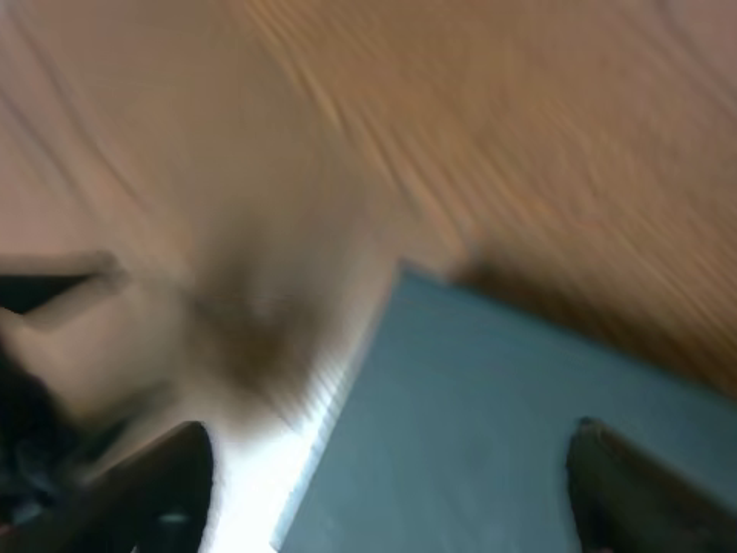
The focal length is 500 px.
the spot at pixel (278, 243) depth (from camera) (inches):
16.4
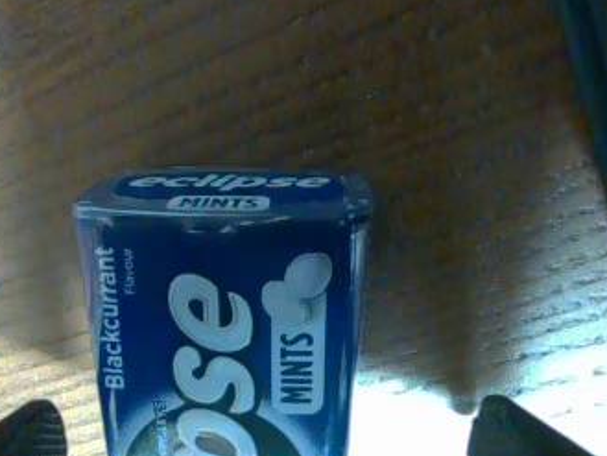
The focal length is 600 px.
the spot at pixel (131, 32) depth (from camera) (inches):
3.6
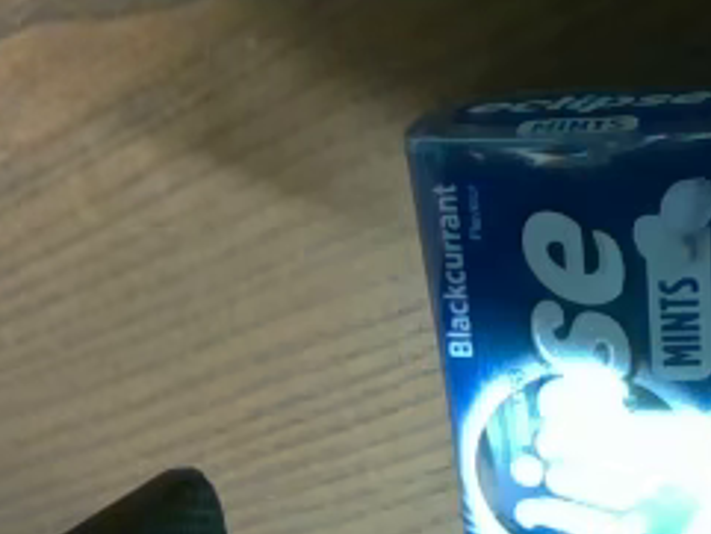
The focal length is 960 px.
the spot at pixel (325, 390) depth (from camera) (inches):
6.0
